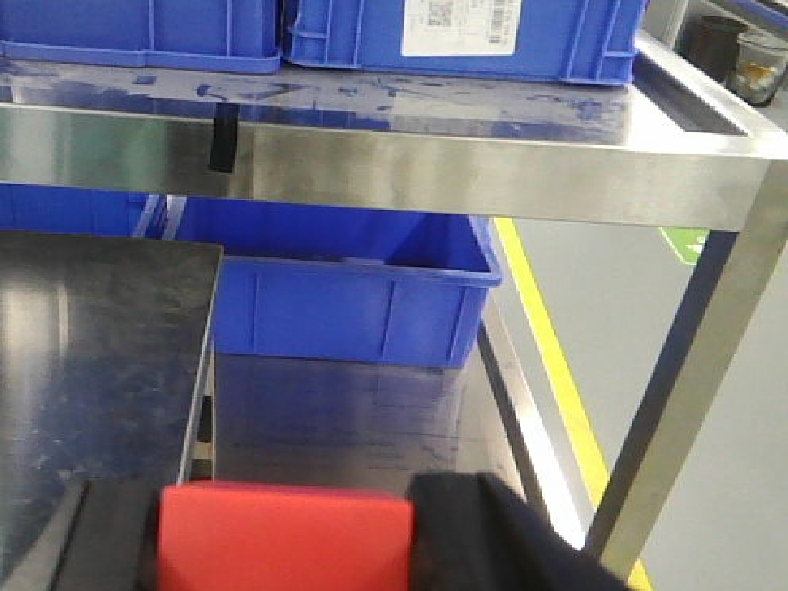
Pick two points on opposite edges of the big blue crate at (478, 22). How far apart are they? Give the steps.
True size ≈ 30.3 cm
Opposite edges: (286, 22), (639, 22)
Size in the image = 639 − 286 = 353 px
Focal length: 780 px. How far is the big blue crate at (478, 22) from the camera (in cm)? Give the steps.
Depth = focal length × true size ÷ size in the image = 780 × 30.3 ÷ 353 = 67.0 cm
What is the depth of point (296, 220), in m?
1.327
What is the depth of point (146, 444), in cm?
41.0
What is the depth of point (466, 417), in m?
1.066
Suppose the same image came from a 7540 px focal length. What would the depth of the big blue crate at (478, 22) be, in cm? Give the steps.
Depth = focal length × true size ÷ size in the image = 7540 × 30.3 ÷ 353 = 647.2 cm
